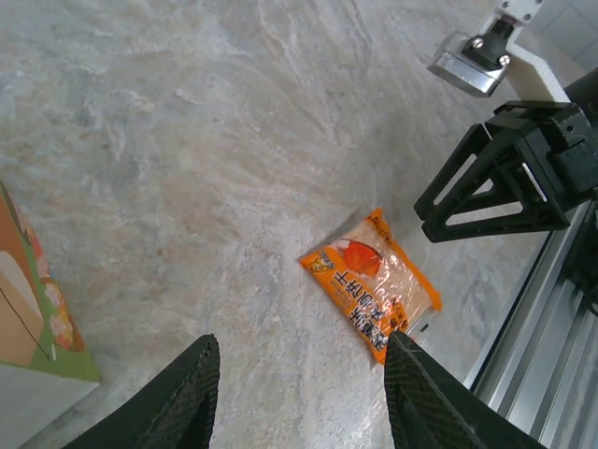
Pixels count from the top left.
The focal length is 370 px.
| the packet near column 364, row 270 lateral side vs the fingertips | Right |
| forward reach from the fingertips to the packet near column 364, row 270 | 0.15 meters |
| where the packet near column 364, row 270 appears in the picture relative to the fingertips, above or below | Above |
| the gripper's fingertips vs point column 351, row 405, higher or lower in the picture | Higher |
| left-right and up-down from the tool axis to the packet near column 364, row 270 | 0.05 meters right; 0.08 meters down |
